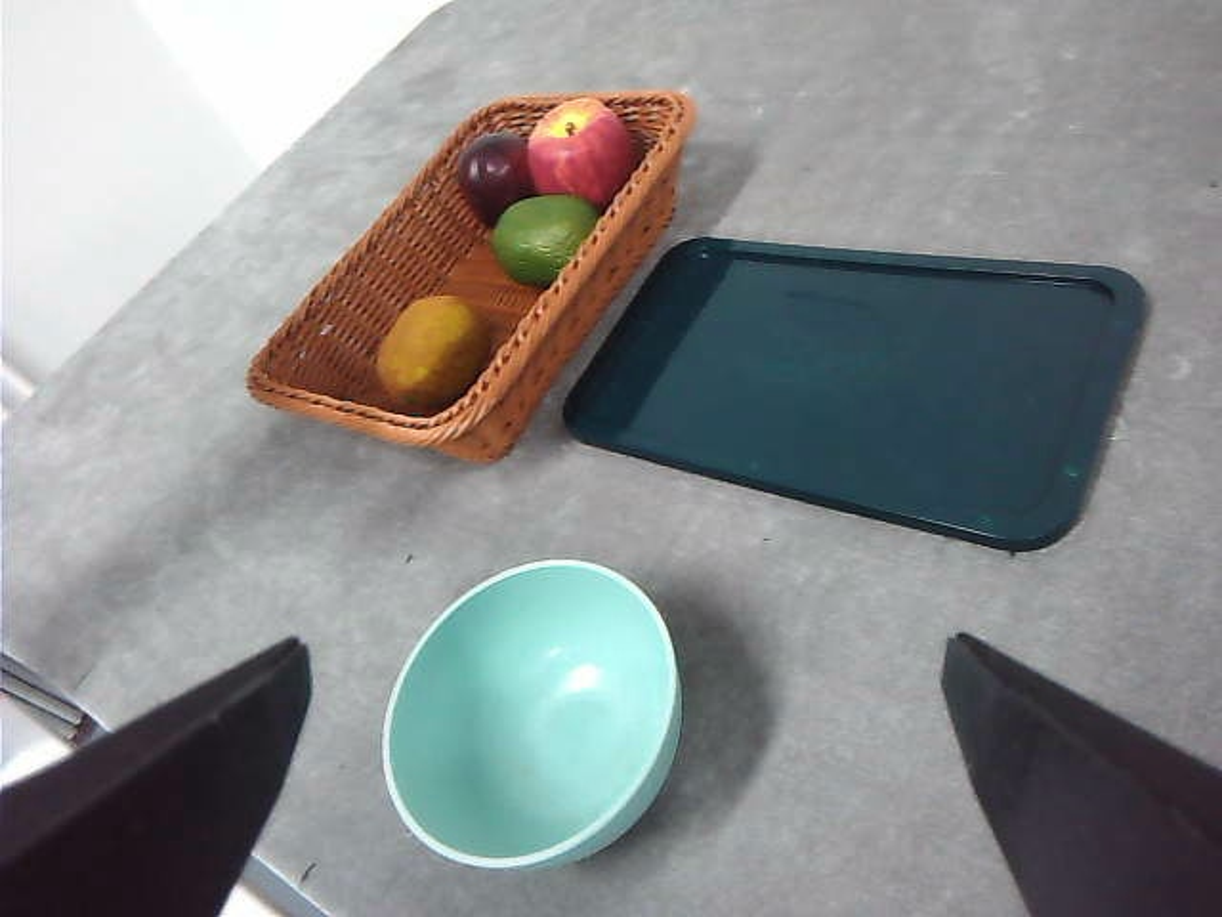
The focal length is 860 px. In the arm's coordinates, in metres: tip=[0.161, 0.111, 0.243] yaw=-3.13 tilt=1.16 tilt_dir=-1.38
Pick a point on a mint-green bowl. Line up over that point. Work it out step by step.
Mint-green bowl: at (537, 713)
Spot straight below the gripper: below the picture
Offset right in the picture ≈ -0.128 m
Offset up in the picture ≈ 0.112 m
Picture right, in the arm's axes = (cos(yaw), sin(yaw)) = (cos(-3.13), sin(-3.13)) = (-1.000, -0.012)
Picture up, in the arm's axes = (-sin(yaw), cos(yaw)) = (0.012, -1.000)
Move = offset right × picture right + offset up × picture up = -0.128 × (-1.000, -0.012) + 0.112 × (0.012, -1.000) = (0.129, -0.110) m
Goal = tip + move = (0.161, 0.111) + (0.129, -0.110) = (0.290, 0.001) m
Length of the move = √(0.129² + (-0.110)²) = 0.170 m
Lined up before moving (within 0.02 m)? 0.170 ≥ 0.02, so no
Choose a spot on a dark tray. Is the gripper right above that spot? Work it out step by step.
Dark tray: at (860, 383)
Spot straight below the gripper: below the picture
Offset right in the picture ≈ 0.040 m
Offset up in the picture ≈ 0.258 m
Picture right, in the arm's axes = (cos(yaw), sin(yaw)) = (cos(-3.13), sin(-3.13)) = (-1.000, -0.012)
Picture up, in the arm's axes = (-sin(yaw), cos(yaw)) = (0.012, -1.000)
Move = offset right × picture right + offset up × picture up = 0.040 × (-1.000, -0.012) + 0.258 × (0.012, -1.000) = (-0.037, -0.258) m
Goal = tip + move = (0.161, 0.111) + (-0.037, -0.258) = (0.124, -0.147) m
Length of the move = √((-0.037)² + (-0.258)²) = 0.261 m
Lined up (within 0.02 m)? 0.261 ≥ 0.02, so no
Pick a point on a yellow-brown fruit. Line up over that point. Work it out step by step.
Yellow-brown fruit: at (434, 348)
Spot straight below the gripper: below the picture
Offset right in the picture ≈ -0.182 m
Offset up in the picture ≈ 0.320 m
Picture right, in the arm's axes = (cos(yaw), sin(yaw)) = (cos(-3.13), sin(-3.13)) = (-1.000, -0.012)
Picture up, in the arm's axes = (-sin(yaw), cos(yaw)) = (0.012, -1.000)
Move = offset right × picture right + offset up × picture up = -0.182 × (-1.000, -0.012) + 0.320 × (0.012, -1.000) = (0.186, -0.318) m
Goal = tip + move = (0.161, 0.111) + (0.186, -0.318) = (0.347, -0.207) m
Length of the move = √(0.186² + (-0.318)²) = 0.368 m
Lined up before moving (within 0.02 m)? 0.368 ≥ 0.02, so no
